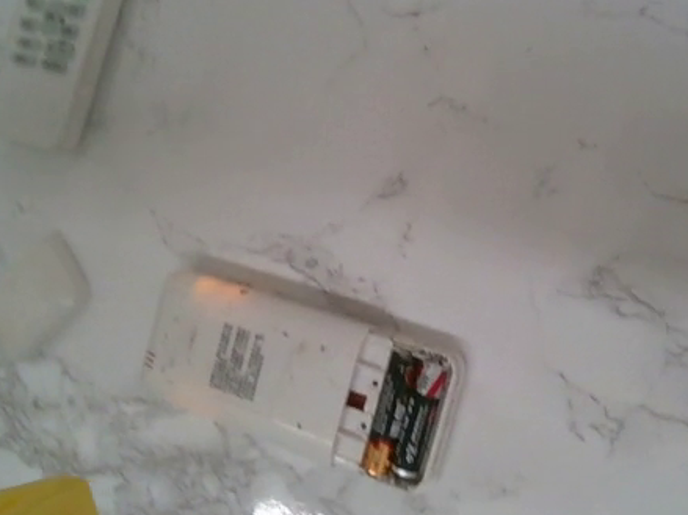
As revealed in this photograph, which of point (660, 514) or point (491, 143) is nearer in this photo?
point (660, 514)

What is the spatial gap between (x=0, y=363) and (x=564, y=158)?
28.0 cm

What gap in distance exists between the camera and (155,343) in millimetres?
256

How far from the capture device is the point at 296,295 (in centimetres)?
25.2

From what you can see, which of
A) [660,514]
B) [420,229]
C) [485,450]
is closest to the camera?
[660,514]

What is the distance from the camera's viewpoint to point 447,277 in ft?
0.745

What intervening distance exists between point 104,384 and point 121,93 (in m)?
0.138

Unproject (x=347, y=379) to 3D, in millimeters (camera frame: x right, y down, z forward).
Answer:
(1, 44, 220)

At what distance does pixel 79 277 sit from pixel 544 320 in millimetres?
215

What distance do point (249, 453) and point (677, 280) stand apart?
0.570 feet

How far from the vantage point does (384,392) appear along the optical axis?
0.709 ft

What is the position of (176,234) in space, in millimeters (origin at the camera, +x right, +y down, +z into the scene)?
(-74, -10, 281)

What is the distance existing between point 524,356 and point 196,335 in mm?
126

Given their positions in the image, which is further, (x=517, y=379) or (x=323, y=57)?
(x=323, y=57)

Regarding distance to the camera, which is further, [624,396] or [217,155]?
[217,155]

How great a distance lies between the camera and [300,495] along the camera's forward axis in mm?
240

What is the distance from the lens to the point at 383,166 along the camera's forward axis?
0.244 metres

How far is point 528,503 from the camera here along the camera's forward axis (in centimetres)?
20.5

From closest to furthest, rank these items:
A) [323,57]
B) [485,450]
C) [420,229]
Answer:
[485,450] → [420,229] → [323,57]

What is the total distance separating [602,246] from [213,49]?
19.0cm

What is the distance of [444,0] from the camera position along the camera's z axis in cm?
24.2

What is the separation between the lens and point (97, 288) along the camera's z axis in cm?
29.5

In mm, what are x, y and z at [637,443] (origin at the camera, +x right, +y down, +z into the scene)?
(96, 61, 193)
